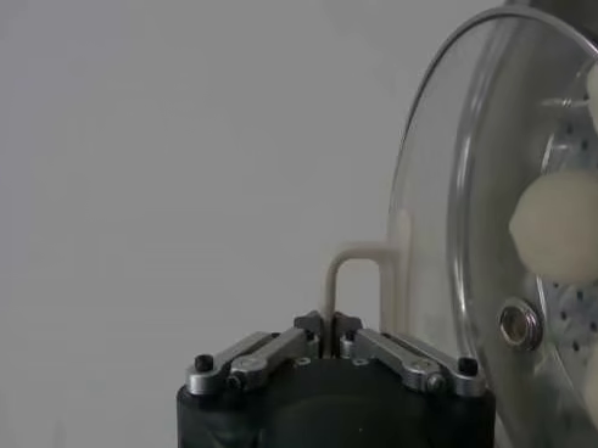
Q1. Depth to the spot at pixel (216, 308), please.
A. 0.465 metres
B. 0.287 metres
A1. A. 0.465 metres

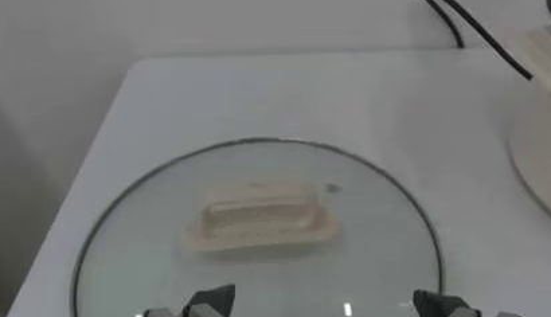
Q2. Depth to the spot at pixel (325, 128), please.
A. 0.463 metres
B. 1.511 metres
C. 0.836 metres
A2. A. 0.463 metres

